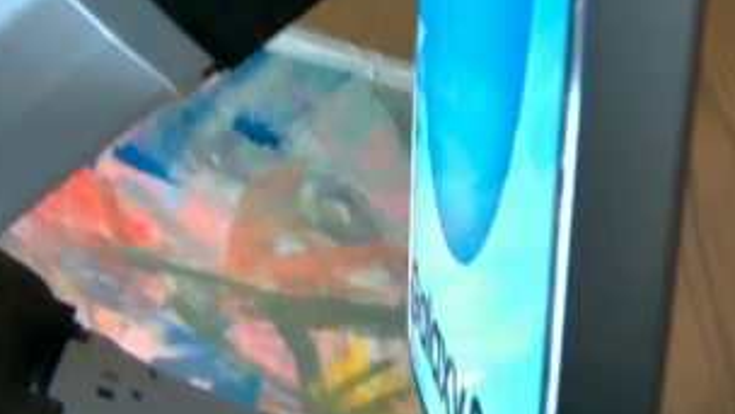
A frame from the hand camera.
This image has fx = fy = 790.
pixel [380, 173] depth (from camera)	41 in
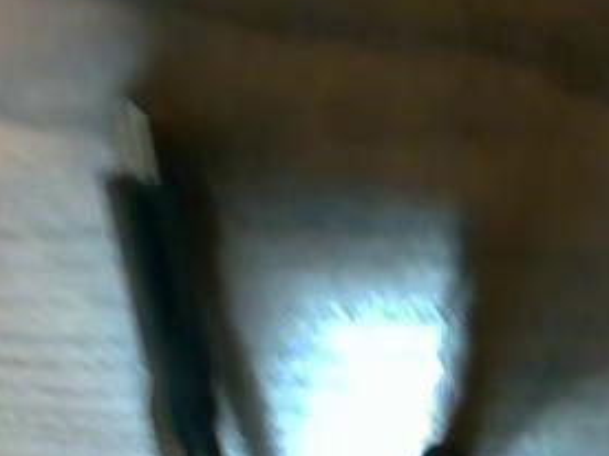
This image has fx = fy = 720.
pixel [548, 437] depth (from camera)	4 in
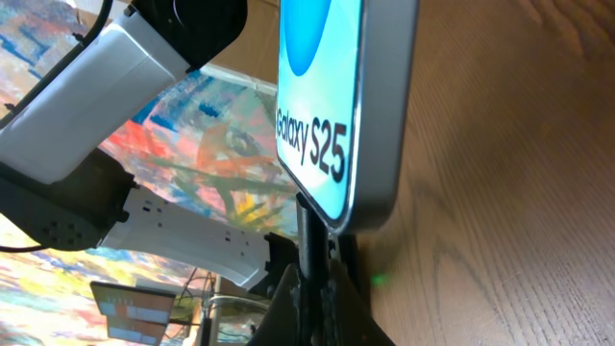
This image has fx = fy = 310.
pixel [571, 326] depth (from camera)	9 in
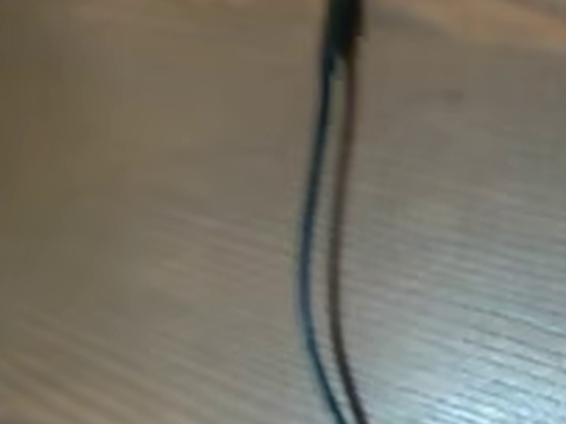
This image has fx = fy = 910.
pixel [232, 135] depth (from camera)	13 in
